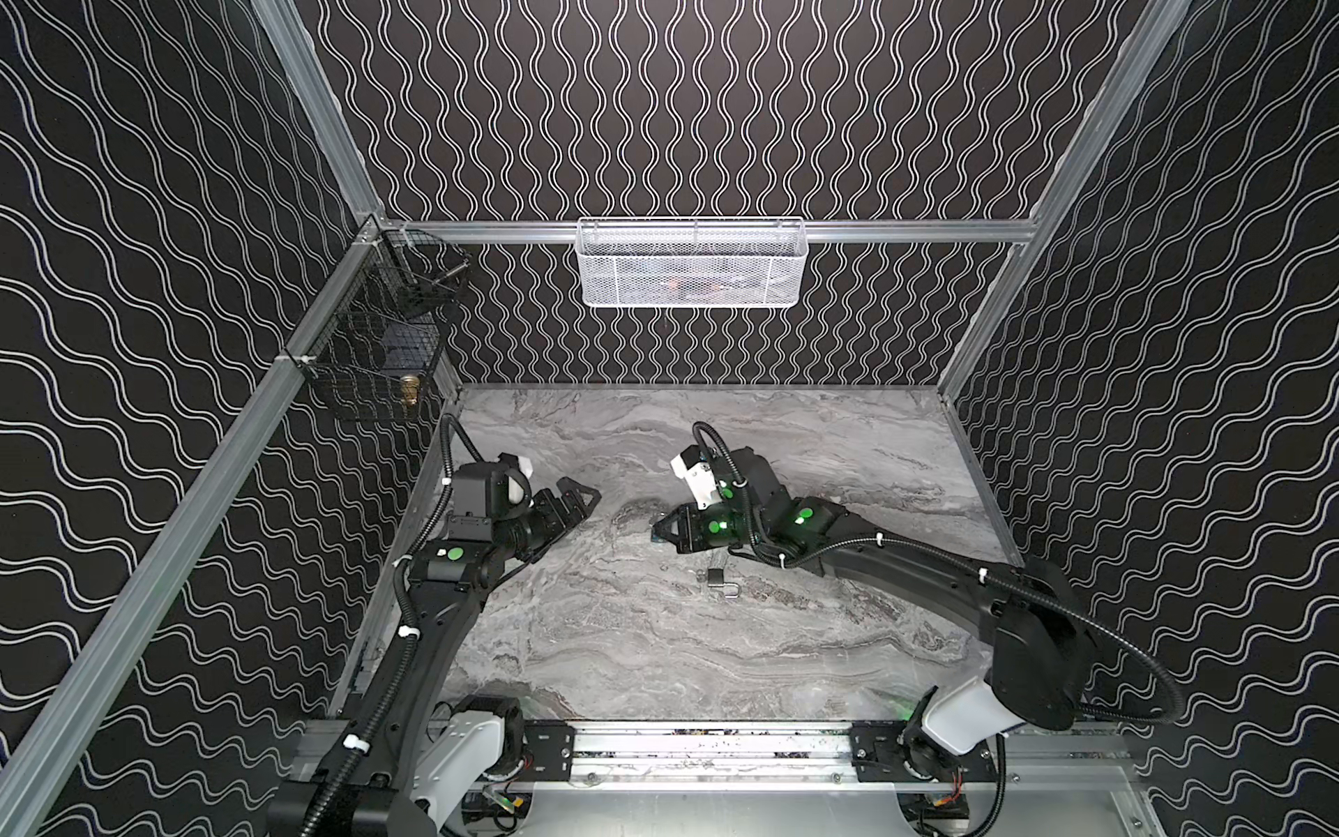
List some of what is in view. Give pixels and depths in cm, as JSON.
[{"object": "items in white basket", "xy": [673, 284], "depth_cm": 97.5}, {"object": "brass padlock in basket", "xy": [409, 383], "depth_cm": 82.0}, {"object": "aluminium base rail", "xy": [616, 755], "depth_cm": 76.9}]
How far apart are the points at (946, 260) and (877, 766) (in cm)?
89.0
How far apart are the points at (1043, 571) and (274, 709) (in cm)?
94.6
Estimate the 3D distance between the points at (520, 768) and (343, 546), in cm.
45.8
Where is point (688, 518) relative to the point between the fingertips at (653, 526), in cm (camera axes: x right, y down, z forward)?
5.1, -2.5, -9.4
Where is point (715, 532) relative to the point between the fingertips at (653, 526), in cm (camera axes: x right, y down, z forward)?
8.6, -0.8, -10.0
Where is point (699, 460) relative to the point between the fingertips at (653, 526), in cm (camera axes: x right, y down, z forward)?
6.7, -10.2, -5.8
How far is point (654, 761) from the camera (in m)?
0.759
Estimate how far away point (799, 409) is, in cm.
119.1
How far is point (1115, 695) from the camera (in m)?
0.781
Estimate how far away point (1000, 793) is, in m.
0.705
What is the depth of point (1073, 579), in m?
0.865
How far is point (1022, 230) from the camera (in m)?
0.942
